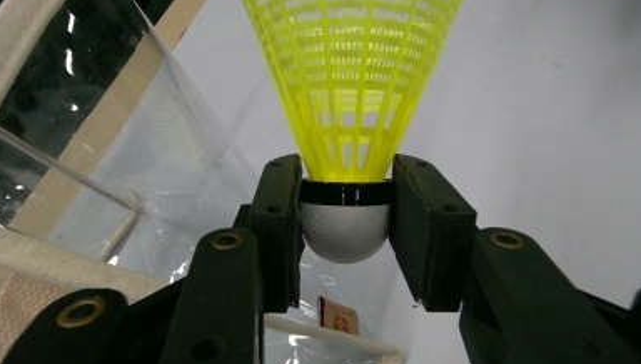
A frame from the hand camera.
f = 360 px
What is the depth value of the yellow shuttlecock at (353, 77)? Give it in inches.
I'd say 3.5 in.

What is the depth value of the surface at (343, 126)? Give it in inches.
I'd say 3.7 in.

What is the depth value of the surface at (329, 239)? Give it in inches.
I'd say 3.9 in.

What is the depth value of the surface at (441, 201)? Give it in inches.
I'd say 3.2 in.

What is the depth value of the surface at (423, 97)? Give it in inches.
I'd say 11.2 in.

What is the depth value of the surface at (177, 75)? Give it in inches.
I'd say 15.2 in.

